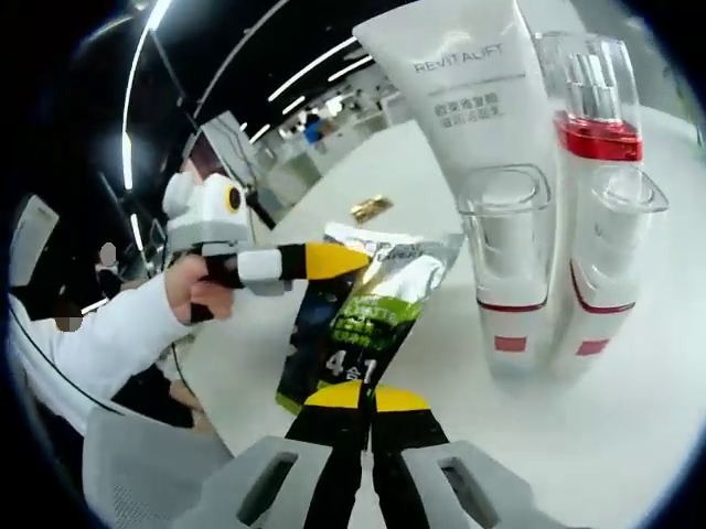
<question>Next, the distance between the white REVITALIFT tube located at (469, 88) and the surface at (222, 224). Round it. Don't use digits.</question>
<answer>twenty centimetres</answer>
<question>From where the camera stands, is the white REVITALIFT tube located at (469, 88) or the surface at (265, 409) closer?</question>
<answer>the white REVITALIFT tube located at (469, 88)</answer>
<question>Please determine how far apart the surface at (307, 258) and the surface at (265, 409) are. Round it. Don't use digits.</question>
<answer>sixteen centimetres</answer>
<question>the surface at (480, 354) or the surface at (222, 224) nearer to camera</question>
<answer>the surface at (480, 354)</answer>
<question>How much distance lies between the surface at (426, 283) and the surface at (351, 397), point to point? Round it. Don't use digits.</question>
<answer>nine centimetres</answer>
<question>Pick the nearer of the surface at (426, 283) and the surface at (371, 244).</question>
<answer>the surface at (426, 283)</answer>
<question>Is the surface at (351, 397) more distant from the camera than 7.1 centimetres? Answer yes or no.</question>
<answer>yes</answer>
